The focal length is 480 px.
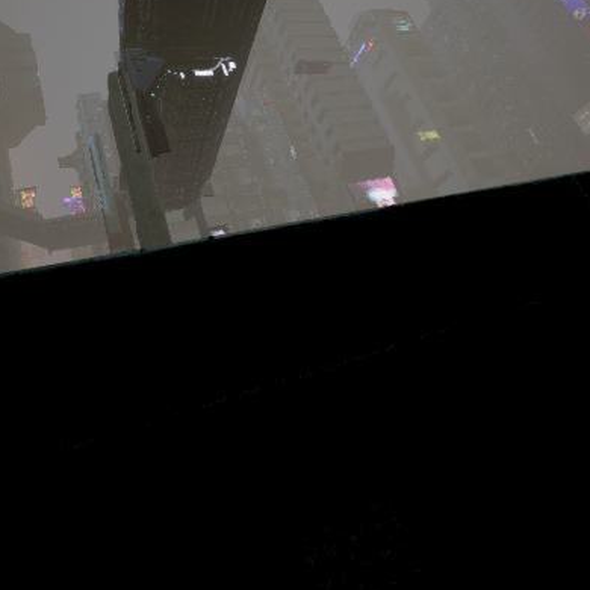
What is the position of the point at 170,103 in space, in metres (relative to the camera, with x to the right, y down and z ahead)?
(-5.69, -8.81, 20.74)

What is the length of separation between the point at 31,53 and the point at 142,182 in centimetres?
6727

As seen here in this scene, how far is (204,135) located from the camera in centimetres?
2363

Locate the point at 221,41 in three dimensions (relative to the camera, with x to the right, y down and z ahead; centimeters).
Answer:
(-316, -1106, 1943)

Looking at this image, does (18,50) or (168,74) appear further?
(18,50)

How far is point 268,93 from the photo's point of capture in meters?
72.3

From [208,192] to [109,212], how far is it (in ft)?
22.0

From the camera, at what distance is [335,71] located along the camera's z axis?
237 ft

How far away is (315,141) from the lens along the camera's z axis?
72.5 meters

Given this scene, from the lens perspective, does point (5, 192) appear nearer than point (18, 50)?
Yes

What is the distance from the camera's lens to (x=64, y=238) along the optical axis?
49.2 metres

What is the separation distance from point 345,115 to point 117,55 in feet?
111

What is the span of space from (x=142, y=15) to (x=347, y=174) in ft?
176

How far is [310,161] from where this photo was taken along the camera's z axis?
2841 inches

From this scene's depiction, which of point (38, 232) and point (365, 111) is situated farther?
point (365, 111)

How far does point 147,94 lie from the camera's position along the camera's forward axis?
17.6 m

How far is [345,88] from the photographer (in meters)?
71.6

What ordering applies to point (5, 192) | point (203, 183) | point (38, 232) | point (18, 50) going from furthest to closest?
point (18, 50) > point (5, 192) > point (38, 232) > point (203, 183)

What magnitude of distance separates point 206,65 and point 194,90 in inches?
48.4

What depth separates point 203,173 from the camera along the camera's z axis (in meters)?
27.4

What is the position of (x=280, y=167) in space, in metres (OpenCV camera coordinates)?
(-2.06, -18.76, 67.77)

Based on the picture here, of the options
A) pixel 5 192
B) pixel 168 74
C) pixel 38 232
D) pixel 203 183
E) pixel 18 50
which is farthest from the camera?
pixel 18 50

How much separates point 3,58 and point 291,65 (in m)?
42.9
